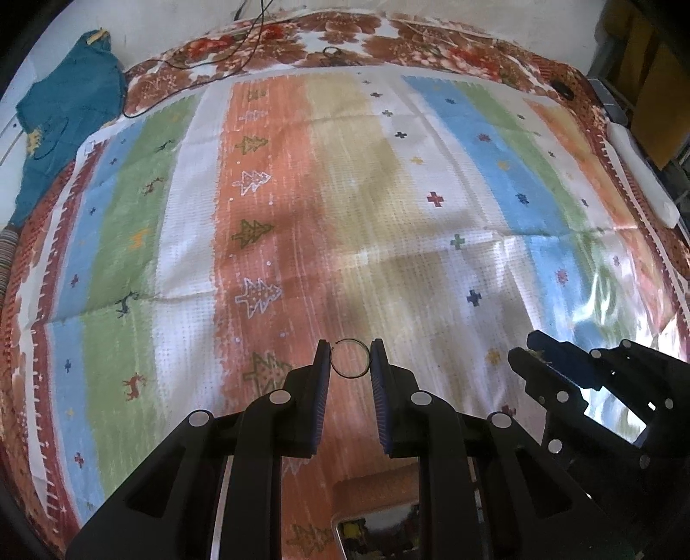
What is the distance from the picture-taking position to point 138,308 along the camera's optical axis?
0.621 feet

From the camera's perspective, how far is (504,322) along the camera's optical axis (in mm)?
211

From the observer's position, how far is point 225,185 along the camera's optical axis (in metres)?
0.249

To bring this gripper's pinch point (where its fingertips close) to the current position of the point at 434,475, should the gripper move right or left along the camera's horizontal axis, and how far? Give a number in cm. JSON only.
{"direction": "right", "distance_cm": 2.0}

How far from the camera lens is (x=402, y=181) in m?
0.261

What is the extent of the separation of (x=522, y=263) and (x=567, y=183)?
9.96 inches

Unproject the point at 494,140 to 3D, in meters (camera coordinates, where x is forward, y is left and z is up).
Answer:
(0.319, -0.222, 0.221)

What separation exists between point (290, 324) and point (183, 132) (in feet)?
1.070

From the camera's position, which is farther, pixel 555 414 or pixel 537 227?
pixel 537 227

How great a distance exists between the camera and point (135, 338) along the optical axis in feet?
0.589

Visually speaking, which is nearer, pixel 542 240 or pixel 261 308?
pixel 261 308

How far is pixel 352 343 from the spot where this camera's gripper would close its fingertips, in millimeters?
72

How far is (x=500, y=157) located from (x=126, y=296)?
48.8 centimetres

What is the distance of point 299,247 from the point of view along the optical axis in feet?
0.748

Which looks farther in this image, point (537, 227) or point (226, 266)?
point (537, 227)

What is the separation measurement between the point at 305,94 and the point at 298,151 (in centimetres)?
14.8

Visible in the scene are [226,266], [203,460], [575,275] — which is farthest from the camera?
[575,275]

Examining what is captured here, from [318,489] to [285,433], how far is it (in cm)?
14.4

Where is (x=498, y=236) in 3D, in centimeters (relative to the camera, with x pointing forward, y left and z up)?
(24.0, -15.4, 5.0)

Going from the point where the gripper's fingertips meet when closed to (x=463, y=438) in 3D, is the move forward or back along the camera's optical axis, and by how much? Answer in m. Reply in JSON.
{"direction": "back", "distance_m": 0.072}

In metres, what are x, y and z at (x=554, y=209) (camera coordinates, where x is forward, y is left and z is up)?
(0.276, -0.284, 0.104)

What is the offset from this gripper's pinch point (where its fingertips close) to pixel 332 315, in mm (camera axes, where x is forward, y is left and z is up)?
(79, 13, 10)

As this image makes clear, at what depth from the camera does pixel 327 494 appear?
153 millimetres

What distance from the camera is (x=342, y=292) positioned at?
8.52 inches

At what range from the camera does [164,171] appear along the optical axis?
0.834 ft

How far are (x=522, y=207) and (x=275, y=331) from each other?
1.011 ft

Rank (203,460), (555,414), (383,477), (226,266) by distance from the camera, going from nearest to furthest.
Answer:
(203,460) < (555,414) < (383,477) < (226,266)
